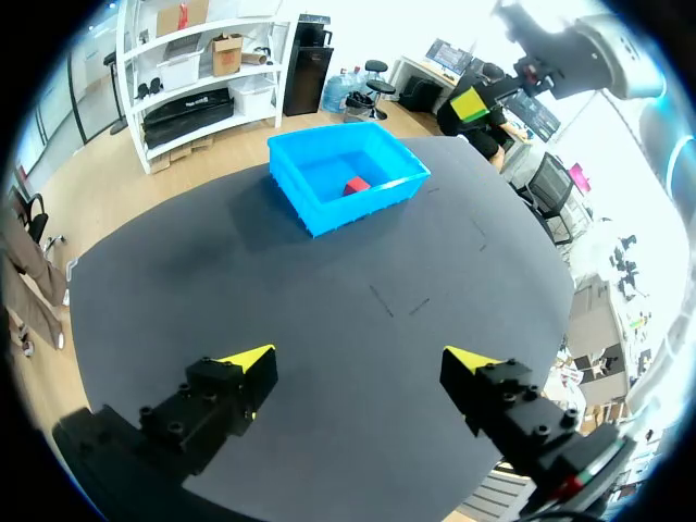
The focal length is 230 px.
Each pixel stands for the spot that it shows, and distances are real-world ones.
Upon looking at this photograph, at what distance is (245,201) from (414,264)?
283 millimetres

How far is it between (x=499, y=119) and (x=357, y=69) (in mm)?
1372

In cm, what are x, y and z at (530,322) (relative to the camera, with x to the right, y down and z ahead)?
(36.3, 11.9, 37.4)

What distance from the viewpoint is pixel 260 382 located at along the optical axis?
8.3cm

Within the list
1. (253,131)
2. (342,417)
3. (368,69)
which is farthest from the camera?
(368,69)

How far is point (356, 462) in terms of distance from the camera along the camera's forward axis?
0.198 metres

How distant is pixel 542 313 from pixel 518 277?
11.4 centimetres

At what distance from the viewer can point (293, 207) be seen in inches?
13.14

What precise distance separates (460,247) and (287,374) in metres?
0.356

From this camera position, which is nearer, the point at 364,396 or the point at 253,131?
the point at 364,396

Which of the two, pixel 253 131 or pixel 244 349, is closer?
pixel 244 349

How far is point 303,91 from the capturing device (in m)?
1.460

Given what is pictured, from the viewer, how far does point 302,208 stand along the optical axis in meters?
0.302

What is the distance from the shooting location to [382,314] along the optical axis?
29.5 centimetres

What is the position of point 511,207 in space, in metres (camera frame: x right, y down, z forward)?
(0.461, -0.178, 0.561)

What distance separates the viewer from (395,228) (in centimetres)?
37.0

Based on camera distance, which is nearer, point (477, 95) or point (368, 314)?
point (477, 95)

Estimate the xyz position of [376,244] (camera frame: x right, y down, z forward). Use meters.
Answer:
(0.028, -0.033, 0.344)

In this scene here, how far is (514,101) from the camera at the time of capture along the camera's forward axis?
1.517 meters

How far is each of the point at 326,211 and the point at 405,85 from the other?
2.892 m

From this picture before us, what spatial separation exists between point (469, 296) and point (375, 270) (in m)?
0.172

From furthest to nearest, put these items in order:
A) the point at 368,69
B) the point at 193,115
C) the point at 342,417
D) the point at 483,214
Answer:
the point at 368,69
the point at 193,115
the point at 483,214
the point at 342,417

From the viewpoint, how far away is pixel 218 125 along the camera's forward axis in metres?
1.170
